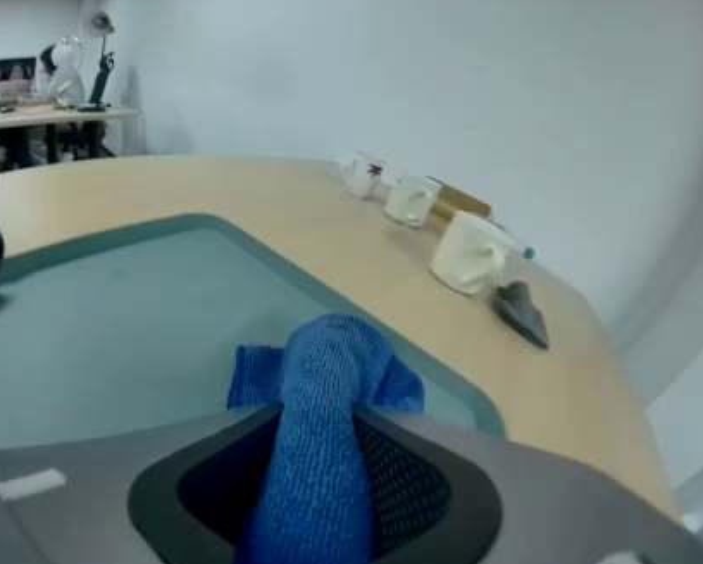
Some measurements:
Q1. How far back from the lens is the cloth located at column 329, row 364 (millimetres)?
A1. Looks like 113 millimetres.

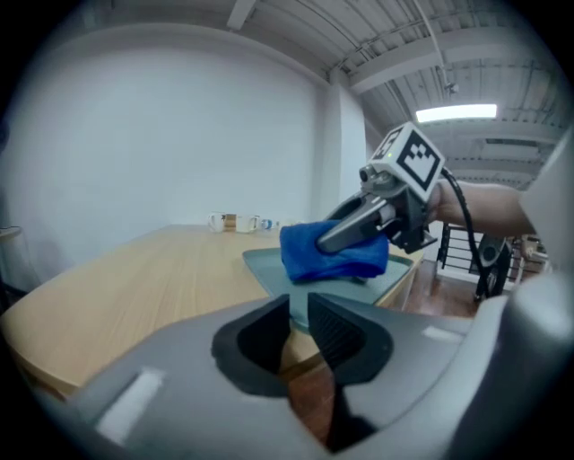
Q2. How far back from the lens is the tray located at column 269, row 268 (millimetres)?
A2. Looks like 230 millimetres.

